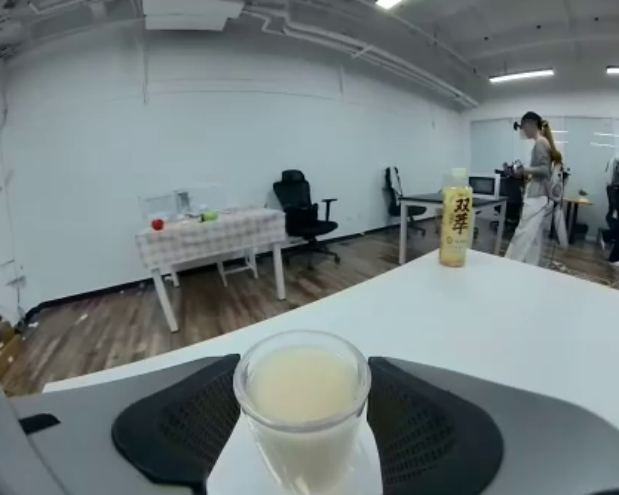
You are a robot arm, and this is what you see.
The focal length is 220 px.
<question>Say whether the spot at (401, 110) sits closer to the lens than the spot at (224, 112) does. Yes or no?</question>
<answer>no</answer>
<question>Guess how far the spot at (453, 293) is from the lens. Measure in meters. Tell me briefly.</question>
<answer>Maybe 0.35 metres.</answer>
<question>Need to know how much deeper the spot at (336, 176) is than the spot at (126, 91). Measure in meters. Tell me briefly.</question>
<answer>1.46 metres more distance.</answer>
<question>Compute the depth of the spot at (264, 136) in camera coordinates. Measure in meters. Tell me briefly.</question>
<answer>Depth: 2.47 metres.</answer>
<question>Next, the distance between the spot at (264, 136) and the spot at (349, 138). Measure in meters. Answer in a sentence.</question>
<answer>It's about 1.28 metres.</answer>
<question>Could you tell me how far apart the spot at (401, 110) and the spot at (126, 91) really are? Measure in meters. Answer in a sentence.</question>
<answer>It comes to 4.00 metres.</answer>
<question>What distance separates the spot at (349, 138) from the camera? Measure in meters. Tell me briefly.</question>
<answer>3.05 metres.</answer>
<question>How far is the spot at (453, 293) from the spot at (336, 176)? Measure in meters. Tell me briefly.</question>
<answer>Around 2.94 metres, point to point.</answer>
